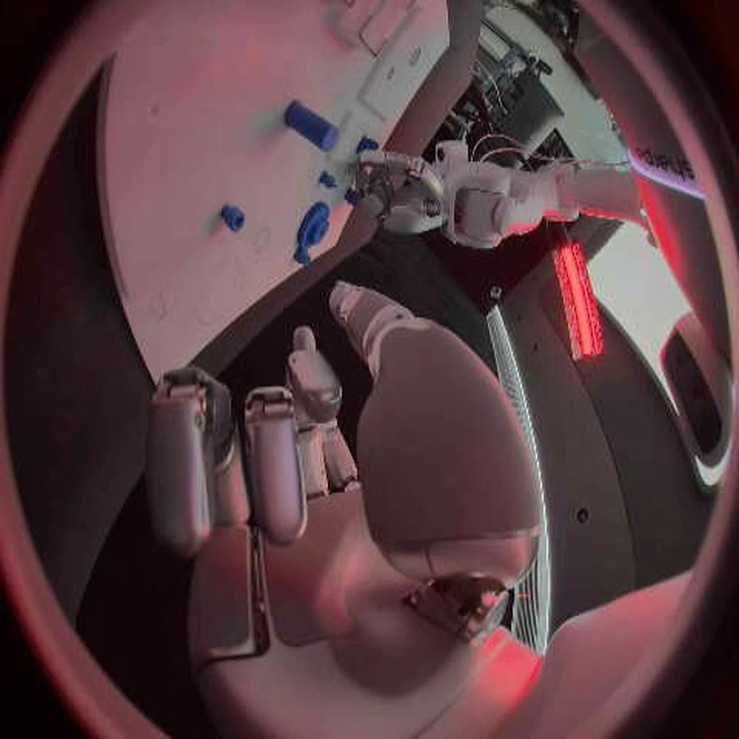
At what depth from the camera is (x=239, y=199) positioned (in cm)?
12.1

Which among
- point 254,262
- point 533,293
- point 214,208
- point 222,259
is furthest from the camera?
point 533,293

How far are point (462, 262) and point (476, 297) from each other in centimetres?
43.5

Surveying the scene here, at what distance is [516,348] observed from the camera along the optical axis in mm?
1795

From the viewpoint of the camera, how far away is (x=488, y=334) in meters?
2.305

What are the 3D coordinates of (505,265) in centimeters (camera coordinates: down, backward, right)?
(-106.5, -216.1, 181.1)

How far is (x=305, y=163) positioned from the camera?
0.163 meters

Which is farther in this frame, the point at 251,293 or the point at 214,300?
the point at 251,293

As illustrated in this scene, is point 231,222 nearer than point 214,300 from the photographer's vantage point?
Yes

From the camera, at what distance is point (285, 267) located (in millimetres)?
285

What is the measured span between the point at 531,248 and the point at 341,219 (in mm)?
2802

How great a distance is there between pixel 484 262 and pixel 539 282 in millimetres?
723

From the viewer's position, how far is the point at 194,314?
15.3cm

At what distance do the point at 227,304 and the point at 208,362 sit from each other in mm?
86

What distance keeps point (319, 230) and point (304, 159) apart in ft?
0.363

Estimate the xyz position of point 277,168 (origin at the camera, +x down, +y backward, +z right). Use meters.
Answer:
(-0.135, -0.134, -0.071)

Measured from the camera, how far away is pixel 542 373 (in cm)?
137.6

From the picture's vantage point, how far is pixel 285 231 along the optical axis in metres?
0.222

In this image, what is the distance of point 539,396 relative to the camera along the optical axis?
51.98 inches

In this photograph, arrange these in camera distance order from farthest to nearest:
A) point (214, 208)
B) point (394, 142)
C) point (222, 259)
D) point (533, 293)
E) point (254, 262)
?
1. point (533, 293)
2. point (394, 142)
3. point (254, 262)
4. point (222, 259)
5. point (214, 208)

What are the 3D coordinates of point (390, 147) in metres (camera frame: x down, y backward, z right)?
(-0.341, -0.309, 0.051)

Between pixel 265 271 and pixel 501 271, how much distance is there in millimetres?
2884

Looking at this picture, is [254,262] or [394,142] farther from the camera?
[394,142]
